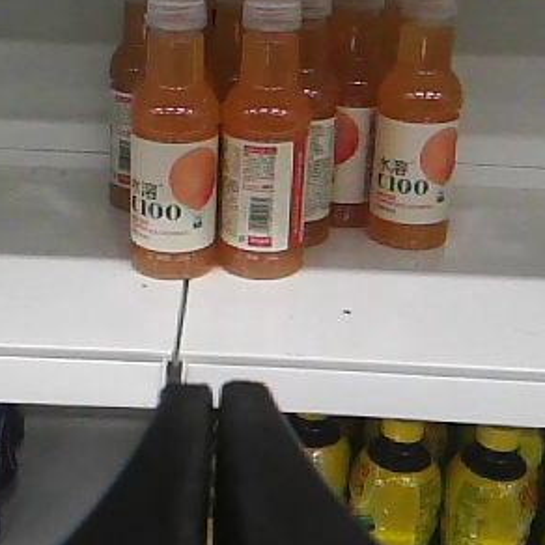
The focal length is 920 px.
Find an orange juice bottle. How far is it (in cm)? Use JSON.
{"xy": [419, 90], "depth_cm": 68.9}
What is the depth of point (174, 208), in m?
0.643
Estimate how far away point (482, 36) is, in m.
0.831
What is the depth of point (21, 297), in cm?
63.1
